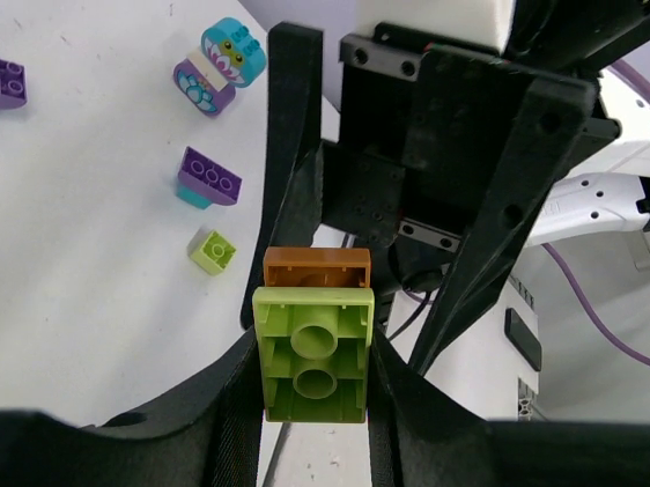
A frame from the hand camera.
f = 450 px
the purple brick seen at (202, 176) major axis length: 6.2 cm
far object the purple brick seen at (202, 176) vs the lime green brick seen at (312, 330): The purple brick
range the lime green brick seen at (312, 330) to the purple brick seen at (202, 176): 35.3 cm
